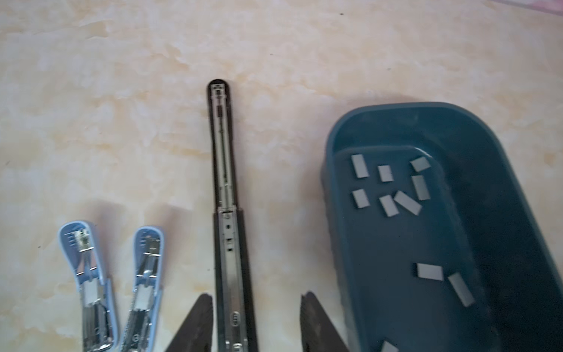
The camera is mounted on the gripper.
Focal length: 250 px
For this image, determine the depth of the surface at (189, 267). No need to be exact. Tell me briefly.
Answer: It's about 244 mm away.
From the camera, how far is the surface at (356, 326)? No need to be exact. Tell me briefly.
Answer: That's 189 mm.
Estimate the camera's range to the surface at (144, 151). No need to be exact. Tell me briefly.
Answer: Depth: 271 mm.
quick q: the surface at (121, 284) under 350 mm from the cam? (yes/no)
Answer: yes
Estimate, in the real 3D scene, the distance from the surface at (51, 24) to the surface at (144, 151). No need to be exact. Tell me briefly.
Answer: I get 235 mm.
